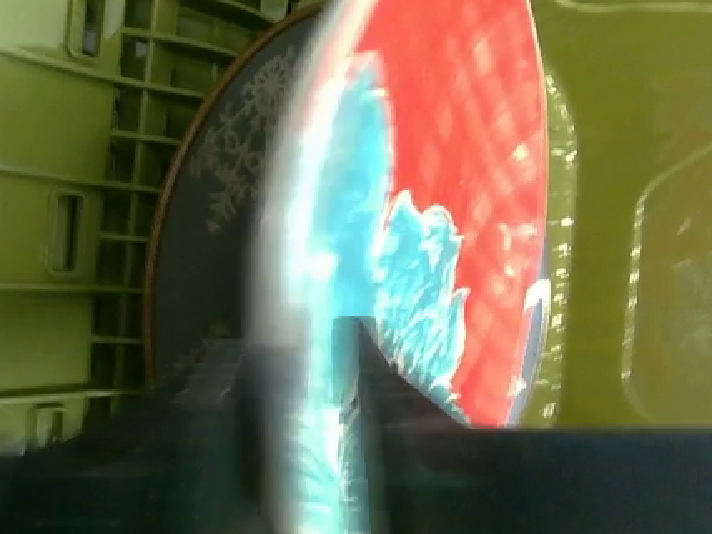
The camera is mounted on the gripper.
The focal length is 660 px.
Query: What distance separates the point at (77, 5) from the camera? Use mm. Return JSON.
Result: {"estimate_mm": 183}
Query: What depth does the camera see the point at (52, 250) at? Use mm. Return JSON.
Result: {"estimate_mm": 183}
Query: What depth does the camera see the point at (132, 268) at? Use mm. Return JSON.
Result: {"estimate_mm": 196}
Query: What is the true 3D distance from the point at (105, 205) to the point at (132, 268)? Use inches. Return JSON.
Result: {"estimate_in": 0.8}
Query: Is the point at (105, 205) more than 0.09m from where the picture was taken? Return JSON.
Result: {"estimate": true}
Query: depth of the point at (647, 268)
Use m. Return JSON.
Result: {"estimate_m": 0.335}
